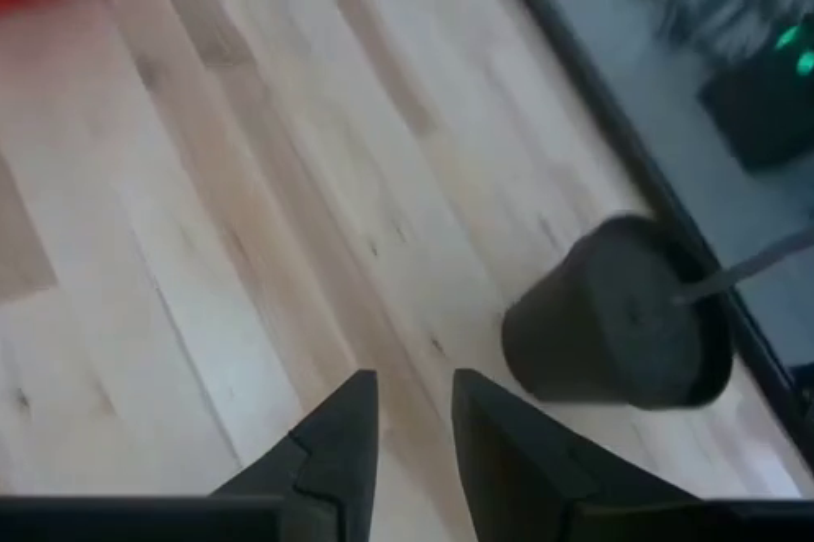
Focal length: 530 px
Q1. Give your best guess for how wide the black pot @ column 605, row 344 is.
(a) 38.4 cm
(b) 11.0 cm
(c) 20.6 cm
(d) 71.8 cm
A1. b

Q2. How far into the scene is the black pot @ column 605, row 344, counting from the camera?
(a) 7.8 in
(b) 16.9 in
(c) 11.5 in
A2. c

